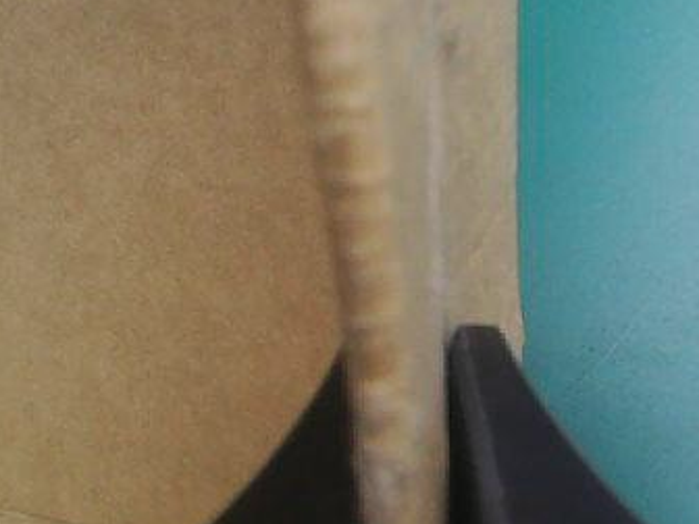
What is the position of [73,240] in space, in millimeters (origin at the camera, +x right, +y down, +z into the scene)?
(-57, -5, 219)

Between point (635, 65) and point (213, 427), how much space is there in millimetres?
314

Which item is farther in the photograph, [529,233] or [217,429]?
[529,233]

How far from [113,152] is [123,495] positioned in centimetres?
7.5

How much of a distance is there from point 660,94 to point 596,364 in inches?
4.97

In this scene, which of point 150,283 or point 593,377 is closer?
point 150,283

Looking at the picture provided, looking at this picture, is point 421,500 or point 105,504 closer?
point 421,500

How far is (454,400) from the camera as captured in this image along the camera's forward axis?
104mm

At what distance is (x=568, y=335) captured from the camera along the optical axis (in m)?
0.434

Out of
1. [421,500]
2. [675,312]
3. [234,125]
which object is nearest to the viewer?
[421,500]

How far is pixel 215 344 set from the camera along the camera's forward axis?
0.214m

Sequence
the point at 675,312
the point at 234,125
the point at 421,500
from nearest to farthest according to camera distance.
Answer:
1. the point at 421,500
2. the point at 234,125
3. the point at 675,312

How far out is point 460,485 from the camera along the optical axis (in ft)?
0.321

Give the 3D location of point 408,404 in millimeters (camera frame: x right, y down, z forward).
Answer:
(6, 13, 99)

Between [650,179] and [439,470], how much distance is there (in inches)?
14.39

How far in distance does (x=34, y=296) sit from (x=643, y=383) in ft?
0.882

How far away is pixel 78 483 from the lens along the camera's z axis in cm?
23.7

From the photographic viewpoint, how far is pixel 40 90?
21.1 centimetres

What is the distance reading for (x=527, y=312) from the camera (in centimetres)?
44.3

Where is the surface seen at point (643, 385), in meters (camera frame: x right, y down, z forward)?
(0.118, 0.049, 0.417)

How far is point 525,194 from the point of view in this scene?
1.510 ft

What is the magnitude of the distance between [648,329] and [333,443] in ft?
1.153

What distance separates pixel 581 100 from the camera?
46.5cm
